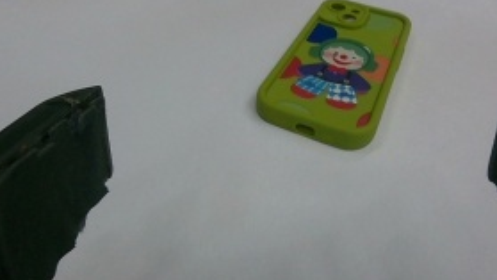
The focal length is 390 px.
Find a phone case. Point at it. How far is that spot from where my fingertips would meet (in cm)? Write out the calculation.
Where the fingertips would meet: at (296, 115), depth ≈ 11.4 cm
Phone case: at (328, 84), depth ≈ 25.1 cm
Forward = object depth - fingertip depth = 25.1 - 11.4 = 13.7 cm
Right of the fingertips ≈ 3.2 cm
Down from the fingertips ≈ -1.1 cm
Total distance = √(forward² + right² + down²) = √(13.7² + 3.2² + (-1.1)²) = 14.1 cm
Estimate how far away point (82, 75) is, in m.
0.269
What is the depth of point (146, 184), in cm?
20.3
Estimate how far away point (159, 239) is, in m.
0.180
